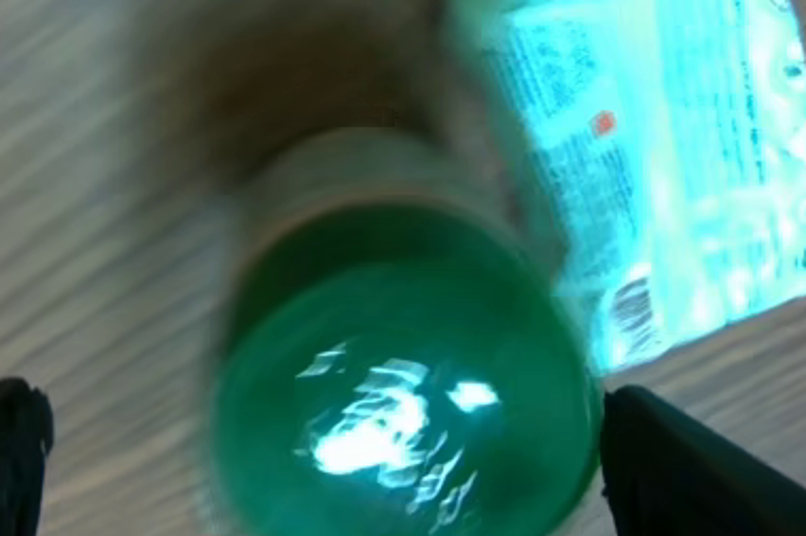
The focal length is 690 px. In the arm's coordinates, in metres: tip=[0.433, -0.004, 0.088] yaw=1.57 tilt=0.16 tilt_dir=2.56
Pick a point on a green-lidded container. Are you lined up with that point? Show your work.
Green-lidded container: at (404, 437)
Where the gripper would land: (337, 415)
Error right in the picture ≈ 0.010 m
Error up in the picture ≈ -0.004 m
Picture right, in the arm's axes = (cos(yaw), sin(yaw)) = (cos(1.57), sin(1.57)) = (0.001, 1.000)
Picture up, in the arm's axes = (-sin(yaw), cos(yaw)) = (-1.000, 0.001)
Move = error right × picture right + error up × picture up = 0.010 × (0.001, 1.000) + (-0.004) × (-1.000, 0.001) = (0.004, 0.010) m
New position = tip + move = (0.433, -0.004) + (0.004, 0.010) = (0.437, 0.006) m
Distance to move = √(0.004² + 0.010²) = 0.011 m
Lined up (within 0.02 m)? 0.011 < 0.02, so yes
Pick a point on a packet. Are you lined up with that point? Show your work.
Packet: at (635, 60)
Where the gripper would land: (337, 415)
Error right in the picture ≈ 0.071 m
Error up in the picture ≈ 0.039 m
Picture right, in the arm's axes = (cos(yaw), sin(yaw)) = (cos(1.57), sin(1.57)) = (0.001, 1.000)
Picture up, in the arm's axes = (-sin(yaw), cos(yaw)) = (-1.000, 0.001)
Move = error right × picture right + error up × picture up = 0.071 × (0.001, 1.000) + 0.039 × (-1.000, 0.001) = (-0.039, 0.071) m
New position = tip + move = (0.433, -0.004) + (-0.039, 0.071) = (0.394, 0.067) m
Distance to move = √((-0.039)² + 0.071²) = 0.081 m
Lined up (within 0.02 m)? 0.081 ≥ 0.02, so no
